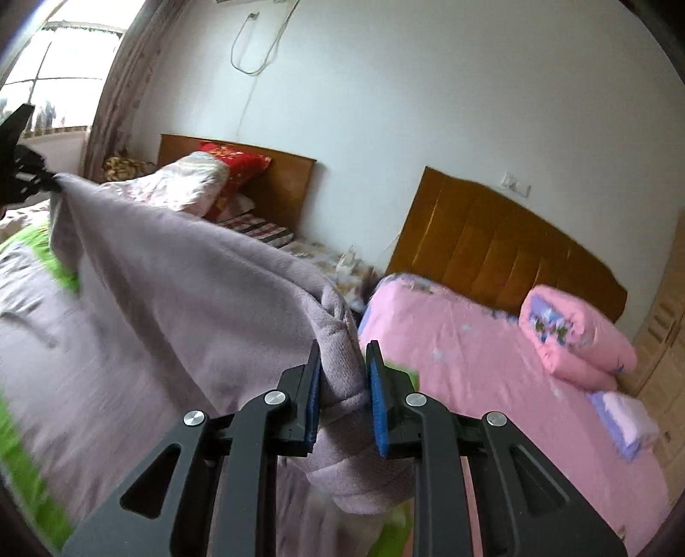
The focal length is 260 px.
The distance between the lens and point (285, 238) is 1.5 m.
In camera coordinates, point (452, 155) has a depth of 1.3 m.
Depth-wise, of point (343, 231) and point (440, 299), the nearer is point (440, 299).
